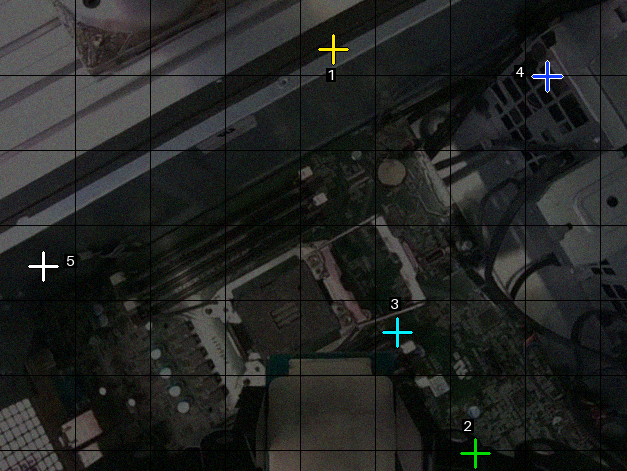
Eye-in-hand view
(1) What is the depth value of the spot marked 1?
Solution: 7 inches
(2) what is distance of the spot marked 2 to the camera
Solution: 4 inches
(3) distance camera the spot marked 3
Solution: 12 inches
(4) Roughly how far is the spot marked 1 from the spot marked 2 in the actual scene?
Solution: 6 inches
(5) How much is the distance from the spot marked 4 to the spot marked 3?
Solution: 7 inches
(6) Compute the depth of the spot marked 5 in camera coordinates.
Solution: 10 inches
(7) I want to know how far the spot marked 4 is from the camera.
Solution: 10 inches
